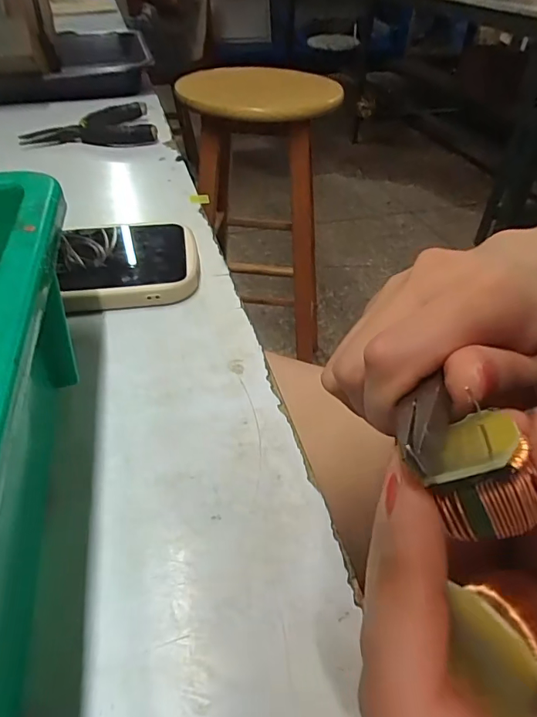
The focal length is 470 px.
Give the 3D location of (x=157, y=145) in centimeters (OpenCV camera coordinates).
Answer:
(-10.7, -20.3, 44.8)

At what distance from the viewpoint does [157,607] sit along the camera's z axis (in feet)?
0.48

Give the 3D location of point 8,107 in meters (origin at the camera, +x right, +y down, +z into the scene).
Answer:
(-0.298, -0.287, 0.536)

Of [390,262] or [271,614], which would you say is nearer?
[271,614]

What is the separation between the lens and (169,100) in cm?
233.0

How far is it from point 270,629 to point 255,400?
94 mm

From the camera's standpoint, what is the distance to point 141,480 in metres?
0.18

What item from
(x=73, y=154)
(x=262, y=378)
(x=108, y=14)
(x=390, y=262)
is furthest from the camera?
(x=390, y=262)

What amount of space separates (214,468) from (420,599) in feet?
0.36

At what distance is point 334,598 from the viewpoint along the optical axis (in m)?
0.15

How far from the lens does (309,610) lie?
5.77 inches

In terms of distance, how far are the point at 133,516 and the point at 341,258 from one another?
5.421 feet

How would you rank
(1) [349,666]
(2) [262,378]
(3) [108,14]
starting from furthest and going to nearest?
(3) [108,14] → (2) [262,378] → (1) [349,666]

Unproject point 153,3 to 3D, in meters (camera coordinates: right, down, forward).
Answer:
(-0.431, -1.324, 1.747)

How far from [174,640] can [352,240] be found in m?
1.81

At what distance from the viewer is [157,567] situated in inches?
6.16

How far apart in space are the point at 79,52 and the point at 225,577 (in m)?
0.84

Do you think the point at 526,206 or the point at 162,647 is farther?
the point at 526,206

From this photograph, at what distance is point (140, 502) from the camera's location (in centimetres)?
17.3

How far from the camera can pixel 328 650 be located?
13.9 cm

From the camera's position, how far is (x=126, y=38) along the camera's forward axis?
72.4 cm

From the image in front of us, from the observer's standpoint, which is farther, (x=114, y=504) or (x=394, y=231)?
(x=394, y=231)

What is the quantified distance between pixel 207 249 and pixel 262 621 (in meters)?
0.22
